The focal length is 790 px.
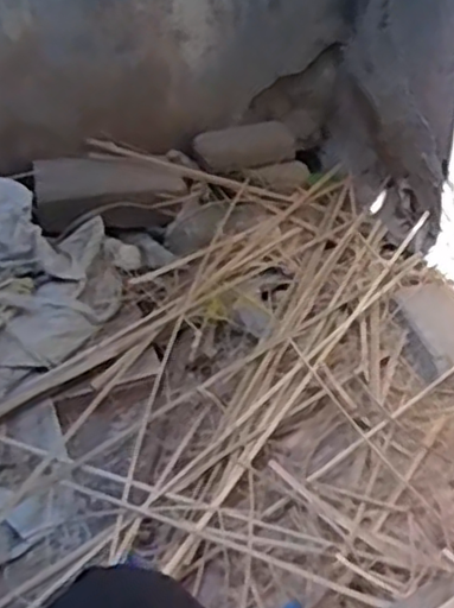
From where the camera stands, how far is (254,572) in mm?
1014

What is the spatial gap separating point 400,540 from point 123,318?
1.836 ft

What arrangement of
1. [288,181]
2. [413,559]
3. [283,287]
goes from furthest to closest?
[288,181] → [283,287] → [413,559]

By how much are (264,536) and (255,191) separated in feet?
2.373

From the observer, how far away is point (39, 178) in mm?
1459

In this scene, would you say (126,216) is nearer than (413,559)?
No

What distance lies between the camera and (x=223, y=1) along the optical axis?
148.0cm

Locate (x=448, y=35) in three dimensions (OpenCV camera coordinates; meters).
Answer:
(0.370, -0.448, 1.260)

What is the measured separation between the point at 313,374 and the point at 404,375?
0.490ft

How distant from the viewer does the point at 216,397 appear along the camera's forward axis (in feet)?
3.999

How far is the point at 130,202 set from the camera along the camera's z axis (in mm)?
1473

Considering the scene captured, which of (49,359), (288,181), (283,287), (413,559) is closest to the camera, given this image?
(413,559)

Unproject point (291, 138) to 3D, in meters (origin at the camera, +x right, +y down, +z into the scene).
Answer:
(0.133, -0.344, 1.618)

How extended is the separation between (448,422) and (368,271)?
13.03 inches

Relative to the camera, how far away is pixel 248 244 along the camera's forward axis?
4.782ft

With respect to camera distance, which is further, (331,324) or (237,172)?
(237,172)

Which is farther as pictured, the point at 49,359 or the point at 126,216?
the point at 126,216

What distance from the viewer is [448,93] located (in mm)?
1322

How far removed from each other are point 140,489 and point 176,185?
2.202 feet

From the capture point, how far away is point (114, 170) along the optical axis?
4.975 feet

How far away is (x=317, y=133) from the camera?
5.722ft

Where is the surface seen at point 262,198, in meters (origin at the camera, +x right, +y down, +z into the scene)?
(0.071, -0.209, 1.562)

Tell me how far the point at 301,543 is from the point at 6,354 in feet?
1.690
